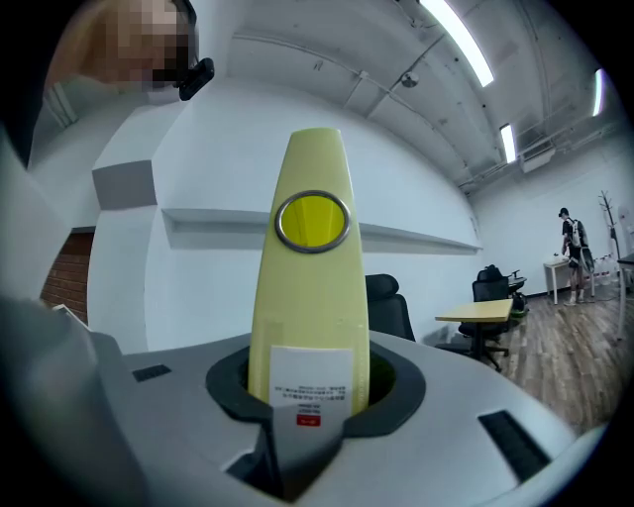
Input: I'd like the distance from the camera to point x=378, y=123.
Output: around 161.0cm
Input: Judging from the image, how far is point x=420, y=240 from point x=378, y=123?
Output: around 169.7cm
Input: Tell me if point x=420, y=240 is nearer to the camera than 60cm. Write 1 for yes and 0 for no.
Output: 0
